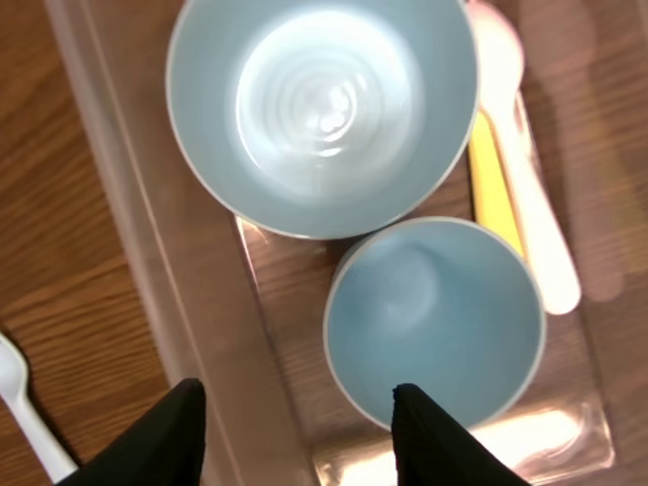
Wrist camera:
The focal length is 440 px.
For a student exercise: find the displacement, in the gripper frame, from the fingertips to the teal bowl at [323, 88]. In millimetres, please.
right 11 / up 46 / forward 156
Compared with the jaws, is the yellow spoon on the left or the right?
right
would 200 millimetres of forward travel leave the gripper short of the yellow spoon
No.
